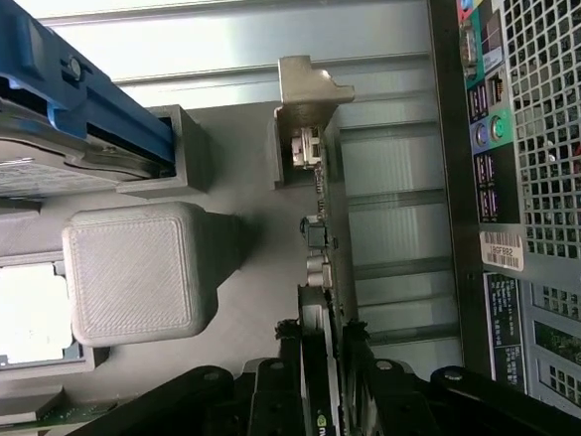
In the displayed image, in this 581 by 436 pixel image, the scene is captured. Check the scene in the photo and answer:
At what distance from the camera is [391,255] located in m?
0.22

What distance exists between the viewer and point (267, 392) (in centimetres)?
9.1

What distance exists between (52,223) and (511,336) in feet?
0.85

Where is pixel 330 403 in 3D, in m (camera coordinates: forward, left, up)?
(0.138, -0.014, -0.066)

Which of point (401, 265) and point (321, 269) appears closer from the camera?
point (321, 269)

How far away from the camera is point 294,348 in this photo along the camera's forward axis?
0.12 meters

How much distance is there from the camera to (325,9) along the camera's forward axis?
225 millimetres

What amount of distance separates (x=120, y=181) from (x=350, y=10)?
0.520 feet

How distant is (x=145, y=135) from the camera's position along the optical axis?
0.15 meters

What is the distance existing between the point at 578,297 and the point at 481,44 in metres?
0.12

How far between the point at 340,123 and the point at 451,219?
8.2 centimetres

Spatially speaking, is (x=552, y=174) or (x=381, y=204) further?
(x=381, y=204)

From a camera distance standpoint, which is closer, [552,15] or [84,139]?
[84,139]

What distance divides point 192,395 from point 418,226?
168mm

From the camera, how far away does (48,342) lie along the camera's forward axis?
0.20m

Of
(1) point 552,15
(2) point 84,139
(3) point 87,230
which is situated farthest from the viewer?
(1) point 552,15

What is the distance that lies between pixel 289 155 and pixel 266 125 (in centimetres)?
3.5

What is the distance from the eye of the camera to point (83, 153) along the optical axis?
0.400 ft

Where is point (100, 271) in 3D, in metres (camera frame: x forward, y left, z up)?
(0.081, 0.039, -0.011)

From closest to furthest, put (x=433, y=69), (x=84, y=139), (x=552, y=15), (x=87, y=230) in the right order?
1. (x=87, y=230)
2. (x=84, y=139)
3. (x=552, y=15)
4. (x=433, y=69)

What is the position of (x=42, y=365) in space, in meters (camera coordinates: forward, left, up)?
(0.208, 0.132, -0.079)

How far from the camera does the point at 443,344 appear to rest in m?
0.22

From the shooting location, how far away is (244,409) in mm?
97
